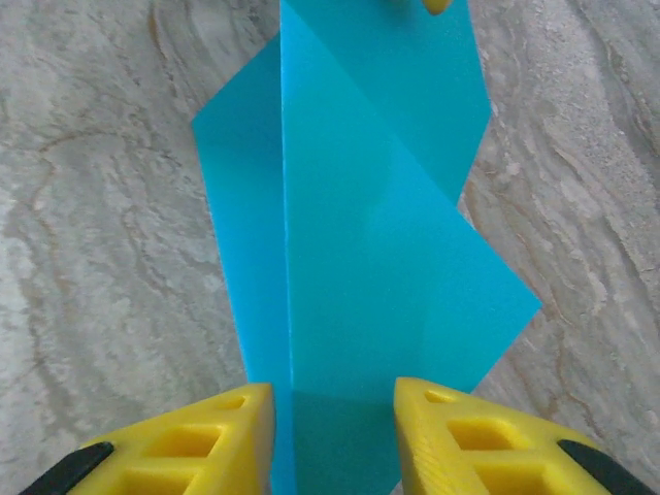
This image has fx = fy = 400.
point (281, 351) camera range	11.1 cm
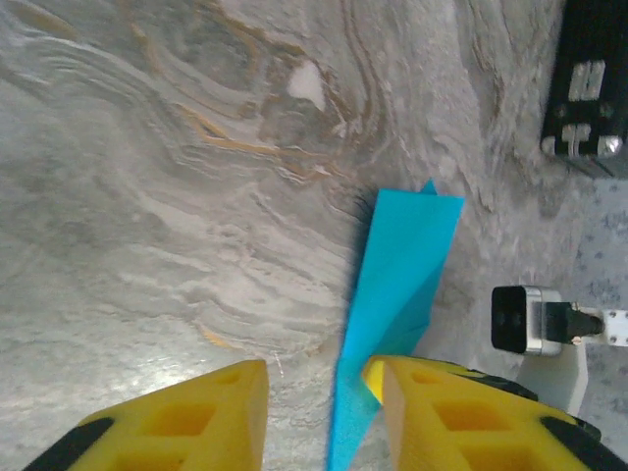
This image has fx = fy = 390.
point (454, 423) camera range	7.2 cm
